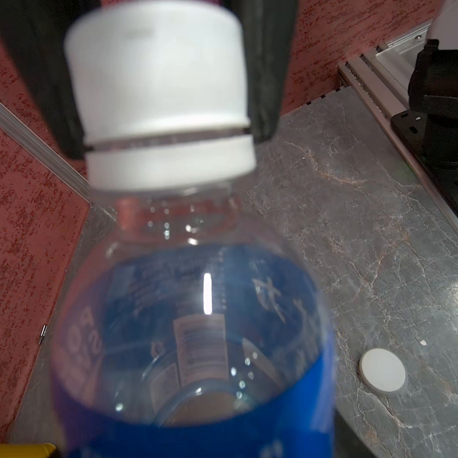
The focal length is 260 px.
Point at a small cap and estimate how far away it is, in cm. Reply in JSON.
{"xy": [381, 366], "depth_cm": 25.9}
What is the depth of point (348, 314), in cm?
30.5
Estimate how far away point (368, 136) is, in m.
0.429
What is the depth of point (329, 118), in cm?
49.3
